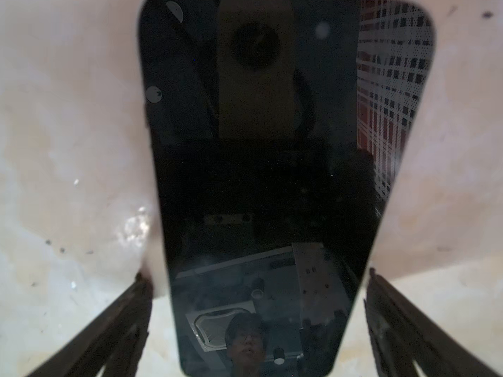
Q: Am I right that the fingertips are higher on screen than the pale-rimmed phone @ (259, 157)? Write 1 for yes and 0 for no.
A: 0
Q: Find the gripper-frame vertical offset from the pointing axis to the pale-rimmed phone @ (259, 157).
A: up by 55 mm
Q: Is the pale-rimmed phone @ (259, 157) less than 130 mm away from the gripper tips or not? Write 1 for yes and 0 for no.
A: 1
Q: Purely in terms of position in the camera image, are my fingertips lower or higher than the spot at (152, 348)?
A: higher
